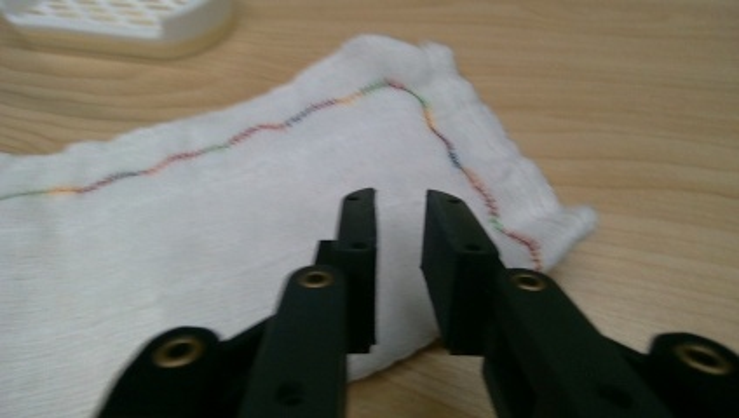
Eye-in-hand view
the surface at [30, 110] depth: 22 cm
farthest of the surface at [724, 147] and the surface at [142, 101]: The surface at [142, 101]
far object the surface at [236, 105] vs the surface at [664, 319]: The surface at [236, 105]
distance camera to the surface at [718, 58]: 18 cm
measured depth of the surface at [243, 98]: 20 cm
